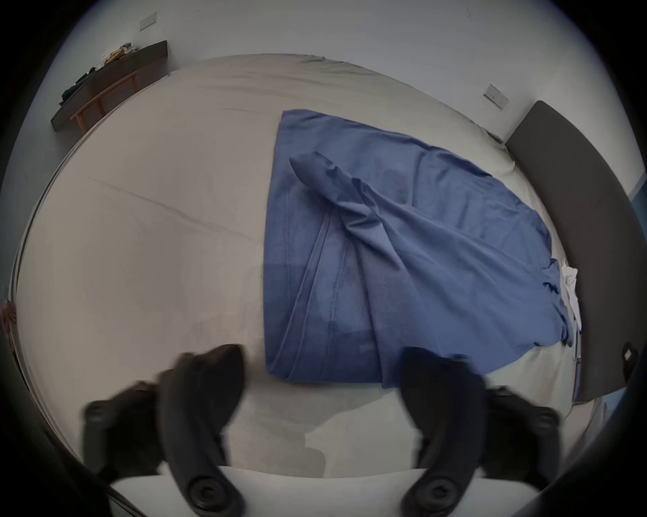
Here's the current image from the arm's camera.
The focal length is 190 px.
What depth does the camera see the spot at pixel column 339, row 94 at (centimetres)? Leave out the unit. 32.8
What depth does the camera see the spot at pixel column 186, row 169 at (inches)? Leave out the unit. 6.5
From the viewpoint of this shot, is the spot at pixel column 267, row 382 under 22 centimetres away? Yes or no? Yes
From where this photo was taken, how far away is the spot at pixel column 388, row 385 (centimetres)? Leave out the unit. 11.5
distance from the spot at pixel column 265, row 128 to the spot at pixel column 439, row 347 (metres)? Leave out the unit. 0.332
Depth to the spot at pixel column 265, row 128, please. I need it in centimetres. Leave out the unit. 21.7
